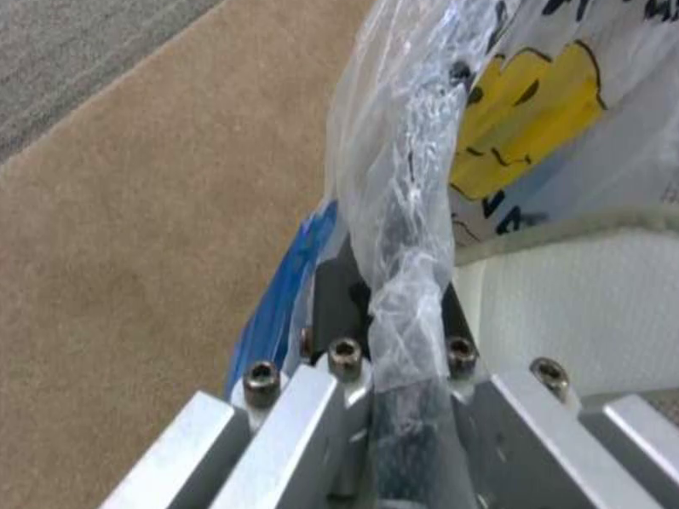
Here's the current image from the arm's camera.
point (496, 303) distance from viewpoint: 21.2 cm
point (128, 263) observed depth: 45.1 cm
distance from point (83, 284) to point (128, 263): 4.5 cm
